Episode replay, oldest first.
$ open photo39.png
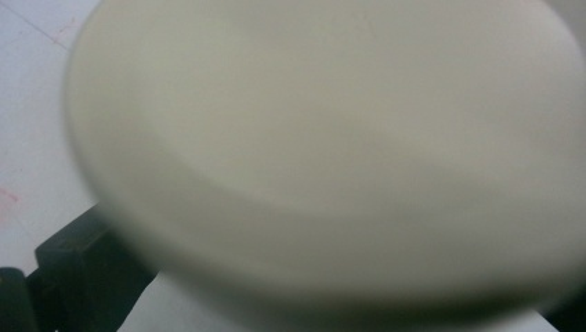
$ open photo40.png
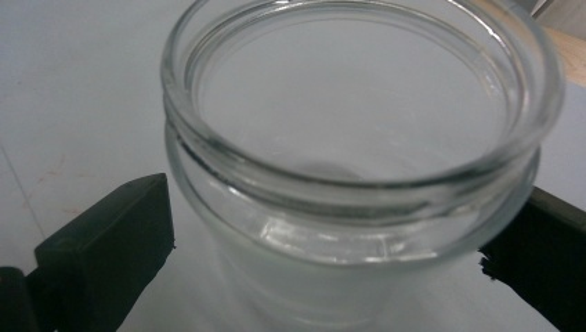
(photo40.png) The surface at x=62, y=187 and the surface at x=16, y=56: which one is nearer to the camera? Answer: The surface at x=62, y=187
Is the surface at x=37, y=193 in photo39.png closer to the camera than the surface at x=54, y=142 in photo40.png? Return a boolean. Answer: True
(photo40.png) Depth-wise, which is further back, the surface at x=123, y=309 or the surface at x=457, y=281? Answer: The surface at x=457, y=281
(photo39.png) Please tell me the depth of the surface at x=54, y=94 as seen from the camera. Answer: 202 millimetres
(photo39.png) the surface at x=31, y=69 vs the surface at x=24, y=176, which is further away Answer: The surface at x=31, y=69
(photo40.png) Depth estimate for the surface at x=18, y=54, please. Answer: 238 millimetres
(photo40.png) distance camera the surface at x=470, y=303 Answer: 125 millimetres
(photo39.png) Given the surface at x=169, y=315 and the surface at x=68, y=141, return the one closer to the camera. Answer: The surface at x=169, y=315
